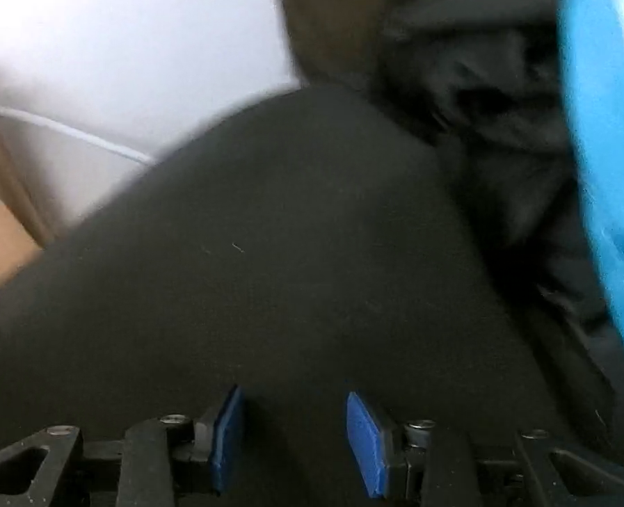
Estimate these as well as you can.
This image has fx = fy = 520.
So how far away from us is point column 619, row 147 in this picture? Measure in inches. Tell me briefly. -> Seen from the camera, point column 619, row 147 lies at a depth of 4.9 in.
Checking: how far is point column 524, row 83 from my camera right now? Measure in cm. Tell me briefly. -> Looking through the camera, point column 524, row 83 is about 21.3 cm away.
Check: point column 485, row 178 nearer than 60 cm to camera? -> yes
